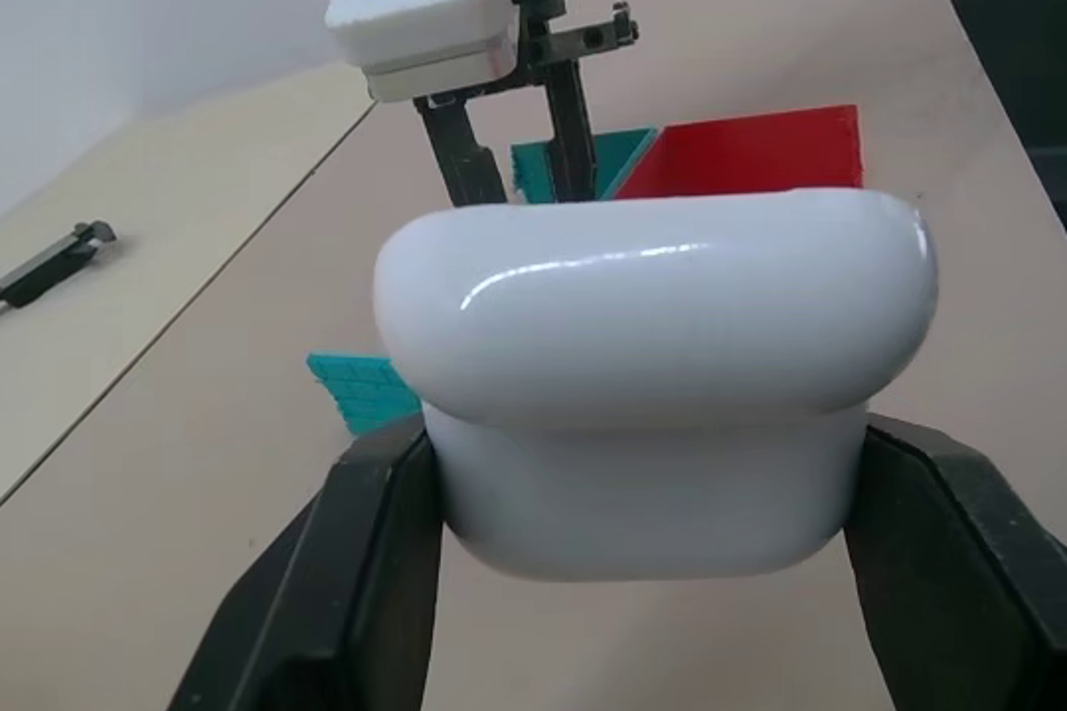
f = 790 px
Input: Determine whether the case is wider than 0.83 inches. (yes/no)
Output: yes
